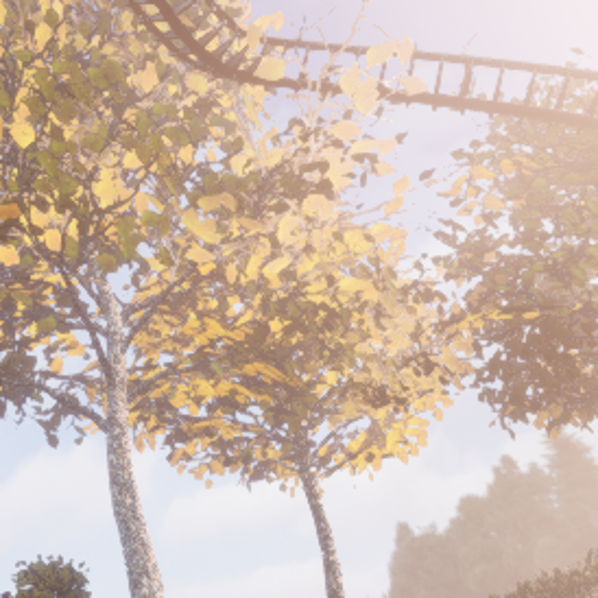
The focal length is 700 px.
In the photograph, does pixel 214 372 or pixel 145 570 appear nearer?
pixel 145 570

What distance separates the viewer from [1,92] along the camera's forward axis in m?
18.4

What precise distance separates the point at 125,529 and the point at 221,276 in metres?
13.2

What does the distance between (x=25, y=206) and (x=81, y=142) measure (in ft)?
9.70

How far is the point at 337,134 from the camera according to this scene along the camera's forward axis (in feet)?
81.8

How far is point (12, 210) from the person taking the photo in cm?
2068

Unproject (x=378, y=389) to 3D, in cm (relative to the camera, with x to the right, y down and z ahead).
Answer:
(278, 330, 2972)

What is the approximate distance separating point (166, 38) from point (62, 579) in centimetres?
1697

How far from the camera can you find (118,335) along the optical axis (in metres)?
27.0

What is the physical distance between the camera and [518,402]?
28.0 m

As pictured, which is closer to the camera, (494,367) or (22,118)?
(22,118)

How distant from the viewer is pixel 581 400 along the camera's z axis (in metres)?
28.4

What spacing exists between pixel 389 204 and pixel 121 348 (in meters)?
14.7

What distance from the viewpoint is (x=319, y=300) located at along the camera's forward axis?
29.3 meters

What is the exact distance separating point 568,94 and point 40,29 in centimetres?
1946

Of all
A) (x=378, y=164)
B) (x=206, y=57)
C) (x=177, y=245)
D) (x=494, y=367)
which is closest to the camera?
(x=206, y=57)

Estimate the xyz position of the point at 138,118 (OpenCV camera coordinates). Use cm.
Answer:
(-503, -569, 2082)

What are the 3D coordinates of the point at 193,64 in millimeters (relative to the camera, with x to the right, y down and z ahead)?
(-3677, -8202, 23157)

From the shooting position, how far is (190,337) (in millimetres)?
35602

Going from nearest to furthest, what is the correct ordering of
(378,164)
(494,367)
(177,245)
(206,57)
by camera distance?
1. (206,57)
2. (378,164)
3. (494,367)
4. (177,245)

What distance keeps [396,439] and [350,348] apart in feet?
33.6

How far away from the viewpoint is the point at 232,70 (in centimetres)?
2097

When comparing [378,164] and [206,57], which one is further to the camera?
[378,164]
